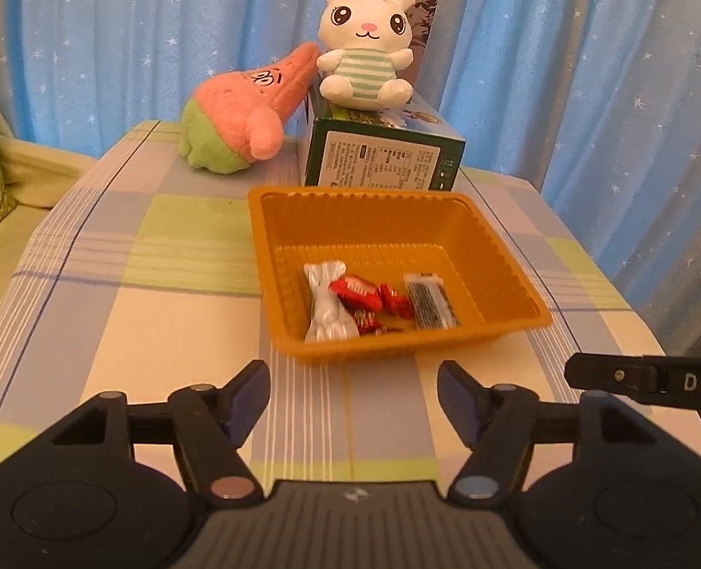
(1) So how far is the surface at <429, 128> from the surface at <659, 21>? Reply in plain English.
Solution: Estimated: 640 millimeters.
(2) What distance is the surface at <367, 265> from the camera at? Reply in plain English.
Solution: Looks like 476 millimeters.
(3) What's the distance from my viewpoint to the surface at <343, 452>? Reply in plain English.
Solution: 308 millimeters, roughly.
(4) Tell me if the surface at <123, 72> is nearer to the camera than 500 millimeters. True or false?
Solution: false
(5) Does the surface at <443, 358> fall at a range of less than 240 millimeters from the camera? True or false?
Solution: false
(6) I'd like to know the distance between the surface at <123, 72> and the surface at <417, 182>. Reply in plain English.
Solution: Around 826 millimeters, point to point.
